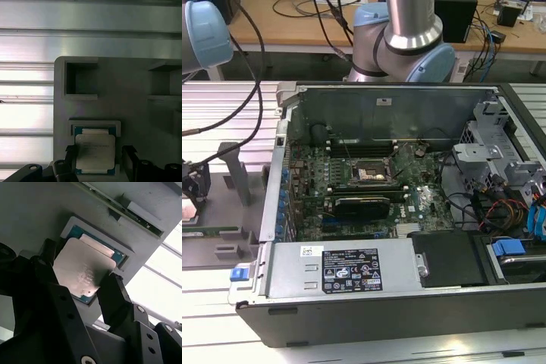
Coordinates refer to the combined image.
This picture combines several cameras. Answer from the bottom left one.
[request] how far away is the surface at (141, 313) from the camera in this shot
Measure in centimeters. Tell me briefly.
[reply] Roughly 12.0 cm.
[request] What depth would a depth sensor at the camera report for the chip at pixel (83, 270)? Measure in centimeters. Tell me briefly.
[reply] Close to 15.8 cm.
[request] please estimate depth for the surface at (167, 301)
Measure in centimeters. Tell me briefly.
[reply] Close to 20.9 cm.
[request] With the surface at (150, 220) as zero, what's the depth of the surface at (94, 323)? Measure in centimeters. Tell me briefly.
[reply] 6.9 cm behind.
